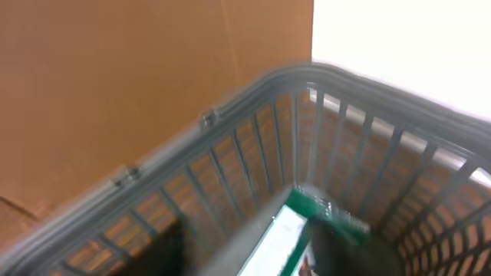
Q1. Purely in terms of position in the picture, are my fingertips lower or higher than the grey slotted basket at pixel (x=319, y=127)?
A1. lower

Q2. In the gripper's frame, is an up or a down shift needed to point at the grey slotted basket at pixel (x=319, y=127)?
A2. down

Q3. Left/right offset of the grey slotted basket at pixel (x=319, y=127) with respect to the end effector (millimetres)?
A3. 109 to the right

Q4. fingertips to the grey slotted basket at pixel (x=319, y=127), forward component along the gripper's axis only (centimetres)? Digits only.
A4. 27.4

